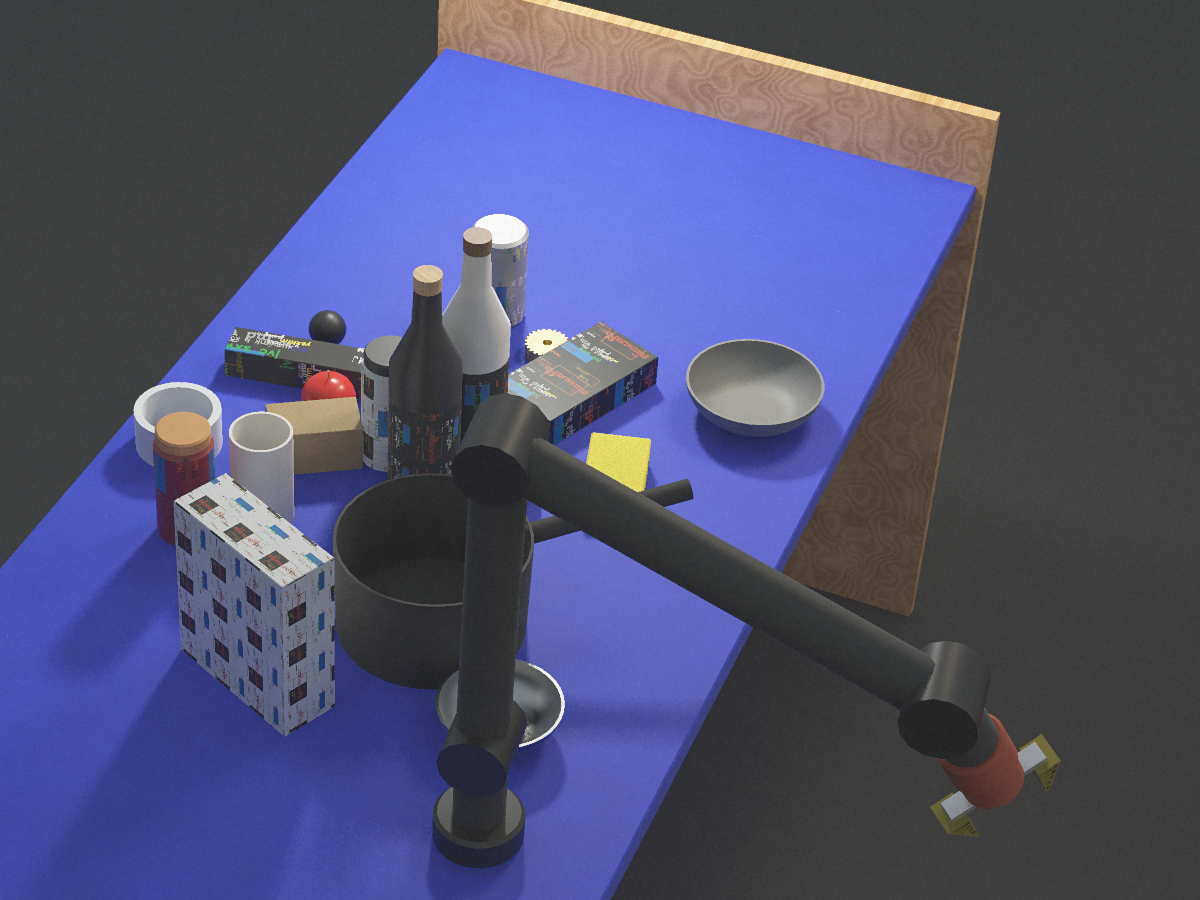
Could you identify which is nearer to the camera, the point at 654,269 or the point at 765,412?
the point at 765,412

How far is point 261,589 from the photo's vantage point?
2647 millimetres

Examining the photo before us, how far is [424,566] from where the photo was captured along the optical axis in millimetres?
2937

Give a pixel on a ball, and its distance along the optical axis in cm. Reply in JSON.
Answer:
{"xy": [327, 327], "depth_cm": 318.9}

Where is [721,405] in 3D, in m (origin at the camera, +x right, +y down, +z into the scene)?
(0.137, -0.050, 3.172)

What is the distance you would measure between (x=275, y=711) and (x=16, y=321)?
1.850 metres

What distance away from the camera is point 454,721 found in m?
2.572

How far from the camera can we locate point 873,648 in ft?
7.562

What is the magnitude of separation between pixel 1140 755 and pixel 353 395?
1.329 metres

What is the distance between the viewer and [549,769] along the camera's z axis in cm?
272.8

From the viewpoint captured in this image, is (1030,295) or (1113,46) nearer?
(1030,295)

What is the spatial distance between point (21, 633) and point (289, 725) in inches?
12.05

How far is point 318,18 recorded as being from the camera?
203.53 inches

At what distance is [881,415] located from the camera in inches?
150.40

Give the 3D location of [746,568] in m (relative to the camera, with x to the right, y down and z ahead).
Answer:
(0.120, 0.097, 2.316)

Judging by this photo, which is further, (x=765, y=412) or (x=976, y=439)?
(x=976, y=439)

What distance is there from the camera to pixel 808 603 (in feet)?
7.585

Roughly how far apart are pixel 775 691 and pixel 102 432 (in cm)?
110.4
